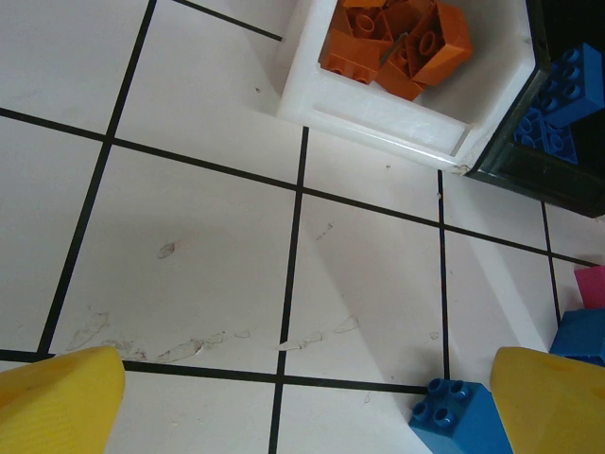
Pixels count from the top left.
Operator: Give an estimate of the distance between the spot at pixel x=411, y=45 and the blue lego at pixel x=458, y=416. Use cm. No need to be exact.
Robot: around 21 centimetres
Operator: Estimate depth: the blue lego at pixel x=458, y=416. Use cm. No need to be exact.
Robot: around 17 centimetres
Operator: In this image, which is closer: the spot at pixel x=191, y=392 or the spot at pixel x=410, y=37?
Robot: the spot at pixel x=191, y=392
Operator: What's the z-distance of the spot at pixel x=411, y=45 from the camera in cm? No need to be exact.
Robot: around 23 centimetres
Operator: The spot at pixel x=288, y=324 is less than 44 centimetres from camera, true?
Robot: yes
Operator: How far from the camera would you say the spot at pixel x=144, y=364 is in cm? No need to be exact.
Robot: around 16 centimetres
